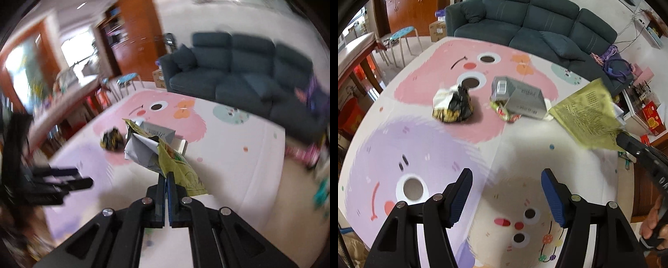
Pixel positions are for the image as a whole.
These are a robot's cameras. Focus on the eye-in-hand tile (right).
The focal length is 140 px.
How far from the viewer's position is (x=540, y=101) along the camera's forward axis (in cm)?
24.8

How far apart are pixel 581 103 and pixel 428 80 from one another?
0.320 meters

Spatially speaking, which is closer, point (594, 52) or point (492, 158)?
point (492, 158)

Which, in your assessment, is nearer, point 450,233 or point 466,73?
point 450,233

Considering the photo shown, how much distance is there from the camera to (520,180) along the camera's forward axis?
0.668 feet

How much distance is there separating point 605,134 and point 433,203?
225 millimetres

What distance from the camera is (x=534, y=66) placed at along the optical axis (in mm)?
350

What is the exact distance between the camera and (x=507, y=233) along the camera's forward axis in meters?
0.162

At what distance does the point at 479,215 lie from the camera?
0.555ft

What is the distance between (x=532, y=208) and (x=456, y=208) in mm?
151

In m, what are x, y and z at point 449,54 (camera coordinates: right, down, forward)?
(-0.157, -0.230, 0.323)

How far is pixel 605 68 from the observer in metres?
1.024

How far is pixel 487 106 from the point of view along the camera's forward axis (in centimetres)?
25.8

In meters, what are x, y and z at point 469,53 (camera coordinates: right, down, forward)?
(-0.100, -0.236, 0.337)

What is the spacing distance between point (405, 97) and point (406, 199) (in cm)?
21.5

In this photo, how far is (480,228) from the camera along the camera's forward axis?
160 millimetres

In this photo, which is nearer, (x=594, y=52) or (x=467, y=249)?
(x=467, y=249)
